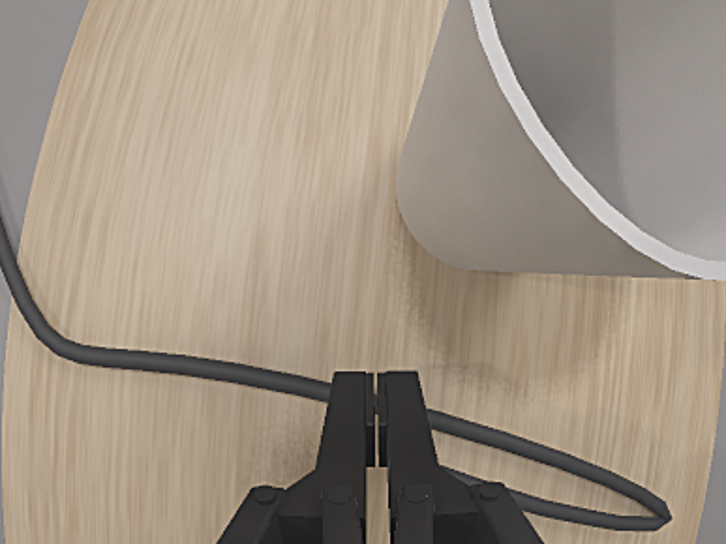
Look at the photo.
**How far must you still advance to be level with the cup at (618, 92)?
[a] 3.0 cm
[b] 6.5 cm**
a

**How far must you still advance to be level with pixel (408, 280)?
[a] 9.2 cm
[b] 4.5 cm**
b

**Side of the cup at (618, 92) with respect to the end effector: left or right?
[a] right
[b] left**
a

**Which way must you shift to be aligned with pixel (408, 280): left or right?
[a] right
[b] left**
a

